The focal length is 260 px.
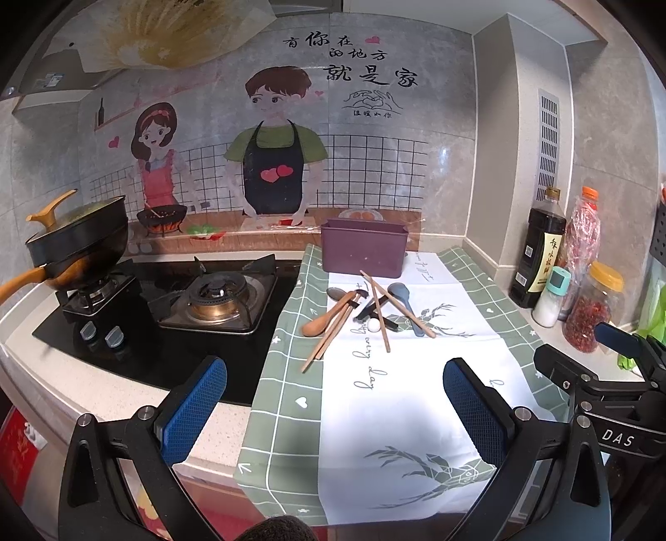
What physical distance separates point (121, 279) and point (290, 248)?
1.625 ft

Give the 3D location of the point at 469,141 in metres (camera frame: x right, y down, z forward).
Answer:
(0.364, -0.376, 0.545)

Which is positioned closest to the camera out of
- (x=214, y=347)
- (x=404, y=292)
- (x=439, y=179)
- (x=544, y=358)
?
(x=544, y=358)

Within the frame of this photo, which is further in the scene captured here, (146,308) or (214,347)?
(146,308)

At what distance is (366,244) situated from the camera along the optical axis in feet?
1.75

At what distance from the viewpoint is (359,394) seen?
29.2 centimetres

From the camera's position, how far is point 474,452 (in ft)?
0.66

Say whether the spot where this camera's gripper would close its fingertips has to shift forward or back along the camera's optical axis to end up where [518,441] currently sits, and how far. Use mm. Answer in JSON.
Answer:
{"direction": "back", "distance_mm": 82}

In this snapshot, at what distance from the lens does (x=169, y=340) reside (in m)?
0.36

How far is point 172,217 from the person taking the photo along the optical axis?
66.0 cm

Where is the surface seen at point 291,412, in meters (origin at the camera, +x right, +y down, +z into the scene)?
(-0.049, 0.151, 0.263)

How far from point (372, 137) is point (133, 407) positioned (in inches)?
28.39

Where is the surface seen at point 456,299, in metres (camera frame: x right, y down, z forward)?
(0.252, 0.039, 0.483)

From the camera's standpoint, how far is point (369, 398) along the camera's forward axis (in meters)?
0.29

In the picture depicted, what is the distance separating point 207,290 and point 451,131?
694mm

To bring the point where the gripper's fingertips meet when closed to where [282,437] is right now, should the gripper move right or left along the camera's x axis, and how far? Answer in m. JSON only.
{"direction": "left", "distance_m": 0.054}

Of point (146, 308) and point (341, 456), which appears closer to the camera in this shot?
point (341, 456)

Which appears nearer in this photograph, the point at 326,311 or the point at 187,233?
the point at 326,311

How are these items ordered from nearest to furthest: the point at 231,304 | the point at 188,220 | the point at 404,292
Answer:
the point at 231,304 → the point at 404,292 → the point at 188,220

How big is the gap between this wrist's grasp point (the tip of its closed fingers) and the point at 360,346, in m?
0.24

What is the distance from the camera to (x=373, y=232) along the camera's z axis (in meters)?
0.52

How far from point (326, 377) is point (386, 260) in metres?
0.31

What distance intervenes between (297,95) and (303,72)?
67 mm

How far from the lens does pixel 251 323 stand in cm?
39.7

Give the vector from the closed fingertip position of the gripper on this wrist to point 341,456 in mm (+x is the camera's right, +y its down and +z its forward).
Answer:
(7, 144, 86)

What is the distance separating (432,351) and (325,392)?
17.1 centimetres

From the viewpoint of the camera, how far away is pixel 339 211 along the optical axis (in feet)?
2.16
